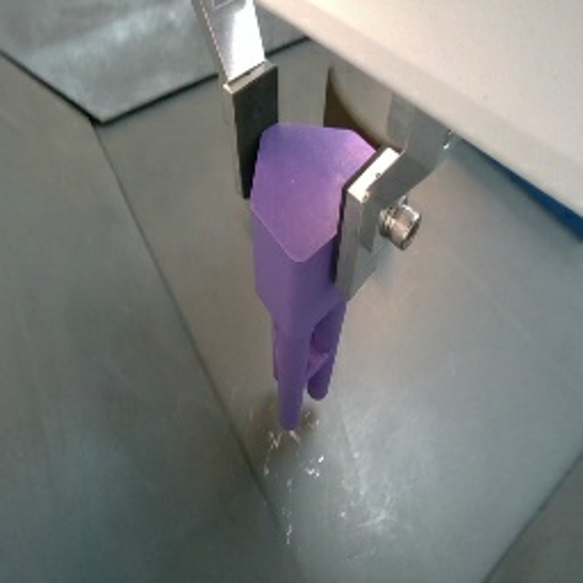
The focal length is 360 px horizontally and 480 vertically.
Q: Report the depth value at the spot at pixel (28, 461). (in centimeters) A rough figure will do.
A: 17 centimeters
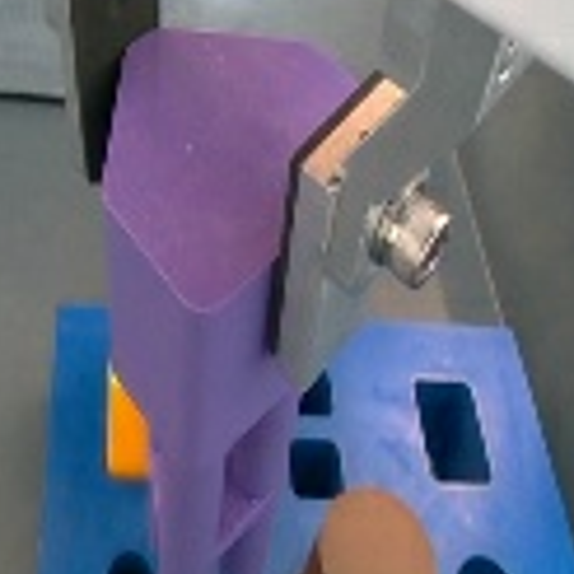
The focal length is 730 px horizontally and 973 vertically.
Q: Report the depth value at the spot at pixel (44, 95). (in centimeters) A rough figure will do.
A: 48 centimeters
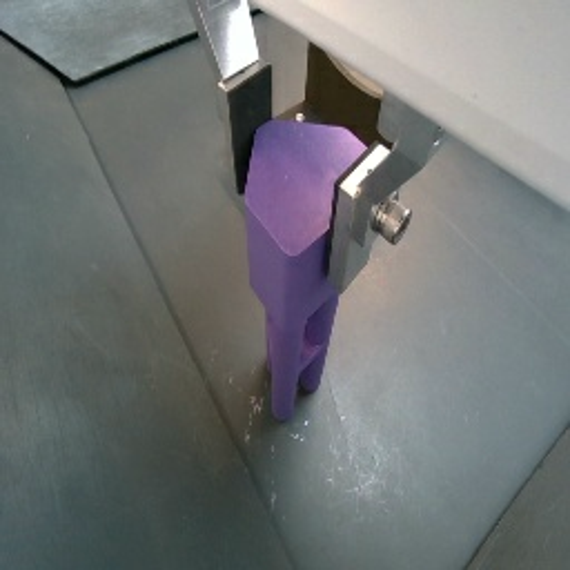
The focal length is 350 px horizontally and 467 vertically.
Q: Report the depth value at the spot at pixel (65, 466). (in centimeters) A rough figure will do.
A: 15 centimeters
